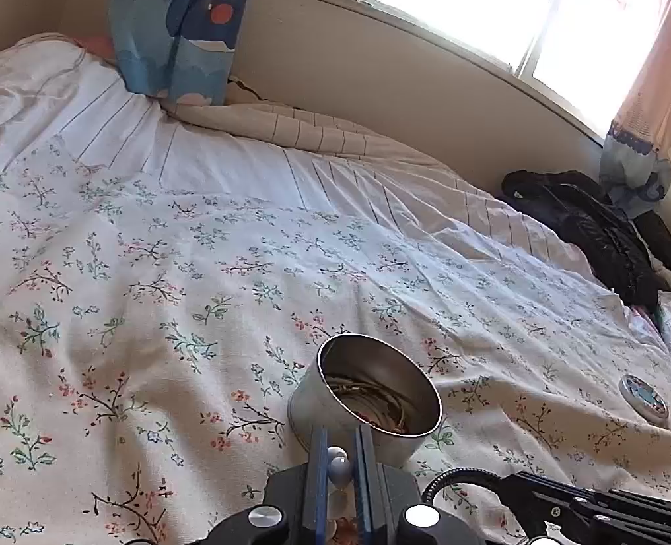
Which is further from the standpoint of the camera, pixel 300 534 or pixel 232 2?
pixel 232 2

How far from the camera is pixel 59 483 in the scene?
0.522 ft

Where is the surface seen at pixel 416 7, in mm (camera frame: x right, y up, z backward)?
(258, 881, -1112)

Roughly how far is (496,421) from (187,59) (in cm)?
92.0

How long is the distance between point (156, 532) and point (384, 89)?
1175mm

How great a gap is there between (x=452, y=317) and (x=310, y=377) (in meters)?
0.24

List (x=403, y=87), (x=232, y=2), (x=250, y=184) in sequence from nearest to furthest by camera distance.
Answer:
(x=250, y=184), (x=232, y=2), (x=403, y=87)

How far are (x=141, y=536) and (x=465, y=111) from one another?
1301 millimetres

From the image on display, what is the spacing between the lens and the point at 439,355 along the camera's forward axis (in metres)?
0.38

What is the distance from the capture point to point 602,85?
123.8 cm

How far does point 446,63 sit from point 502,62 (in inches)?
11.54

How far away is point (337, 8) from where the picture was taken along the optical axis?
38.30 inches

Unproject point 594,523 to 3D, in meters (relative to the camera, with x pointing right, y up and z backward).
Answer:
(0.108, -0.098, -0.118)

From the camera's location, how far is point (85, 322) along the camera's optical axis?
0.906 feet

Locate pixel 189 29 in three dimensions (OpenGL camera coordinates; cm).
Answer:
(-32.5, 57.4, -77.5)

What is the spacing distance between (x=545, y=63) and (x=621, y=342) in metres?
1.11

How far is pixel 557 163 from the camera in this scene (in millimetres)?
1291

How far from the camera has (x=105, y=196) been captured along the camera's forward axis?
432mm

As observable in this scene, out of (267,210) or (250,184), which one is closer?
(267,210)

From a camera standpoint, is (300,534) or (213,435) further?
(213,435)

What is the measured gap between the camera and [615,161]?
1.20 m

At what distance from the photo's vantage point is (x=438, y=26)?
1.14m

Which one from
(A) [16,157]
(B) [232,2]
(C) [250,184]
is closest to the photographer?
(A) [16,157]
